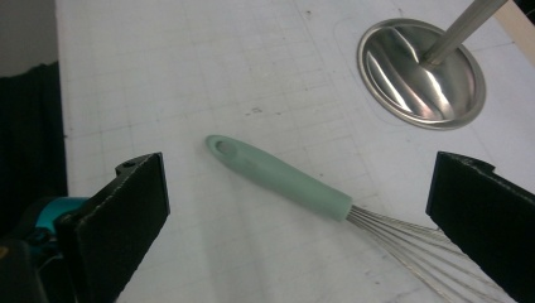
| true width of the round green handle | 2.2 centimeters |
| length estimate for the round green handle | 12.8 centimeters |
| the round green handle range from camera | 21.8 centimeters |
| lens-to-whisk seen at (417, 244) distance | 22.7 centimeters |
